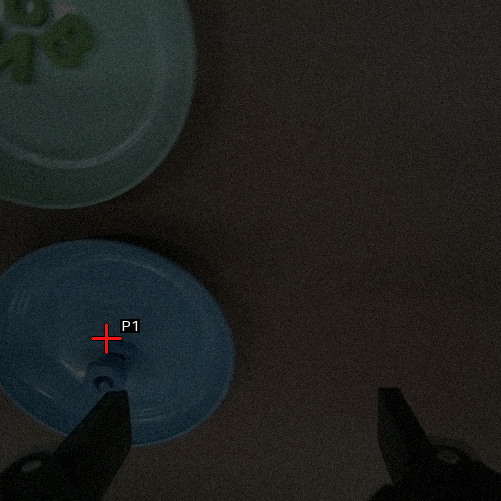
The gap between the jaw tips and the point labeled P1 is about 22.7 centimetres.
